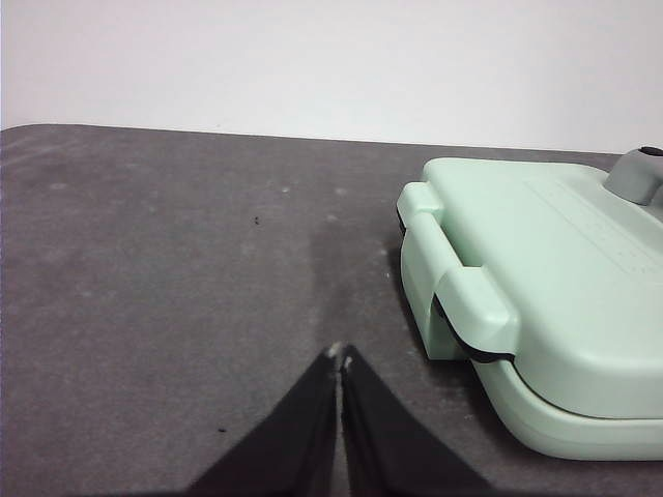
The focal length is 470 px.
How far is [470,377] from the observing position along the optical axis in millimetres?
302

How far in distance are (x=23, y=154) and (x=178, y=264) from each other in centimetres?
32.9

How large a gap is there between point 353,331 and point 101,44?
54.6 centimetres

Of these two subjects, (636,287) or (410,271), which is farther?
(410,271)

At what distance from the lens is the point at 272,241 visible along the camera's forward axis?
0.431 m

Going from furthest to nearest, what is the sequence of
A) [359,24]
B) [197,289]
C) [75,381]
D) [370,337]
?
[359,24]
[197,289]
[370,337]
[75,381]

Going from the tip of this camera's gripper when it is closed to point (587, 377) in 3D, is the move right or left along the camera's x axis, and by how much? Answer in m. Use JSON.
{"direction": "right", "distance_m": 0.103}

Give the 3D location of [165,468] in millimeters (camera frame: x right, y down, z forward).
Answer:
(-85, 107, 231)

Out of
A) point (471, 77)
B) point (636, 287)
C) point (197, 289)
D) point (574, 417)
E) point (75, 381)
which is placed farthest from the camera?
point (471, 77)

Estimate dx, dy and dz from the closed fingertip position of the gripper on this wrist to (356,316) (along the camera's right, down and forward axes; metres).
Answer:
(0.012, 0.020, 0.224)

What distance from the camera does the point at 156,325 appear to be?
1.046ft

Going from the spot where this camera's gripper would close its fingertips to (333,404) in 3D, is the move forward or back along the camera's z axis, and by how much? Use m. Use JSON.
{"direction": "back", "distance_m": 0.020}

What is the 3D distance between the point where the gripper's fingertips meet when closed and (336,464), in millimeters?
144

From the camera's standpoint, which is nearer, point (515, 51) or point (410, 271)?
point (410, 271)

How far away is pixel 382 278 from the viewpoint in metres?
0.393

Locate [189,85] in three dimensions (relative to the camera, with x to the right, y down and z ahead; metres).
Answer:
(-0.210, -0.229, 0.659)

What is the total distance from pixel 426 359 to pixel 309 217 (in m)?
0.215

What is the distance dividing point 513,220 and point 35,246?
1.223 feet

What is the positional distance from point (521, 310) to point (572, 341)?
2.9 cm

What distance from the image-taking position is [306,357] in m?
0.305

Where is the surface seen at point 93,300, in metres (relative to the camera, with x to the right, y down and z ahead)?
(-0.175, 0.037, 0.336)

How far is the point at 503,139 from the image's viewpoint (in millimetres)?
747

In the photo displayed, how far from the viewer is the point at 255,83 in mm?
666

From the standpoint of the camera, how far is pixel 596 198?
1.145 feet

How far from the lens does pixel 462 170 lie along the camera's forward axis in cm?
38.2

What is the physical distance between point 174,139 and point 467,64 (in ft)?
1.411
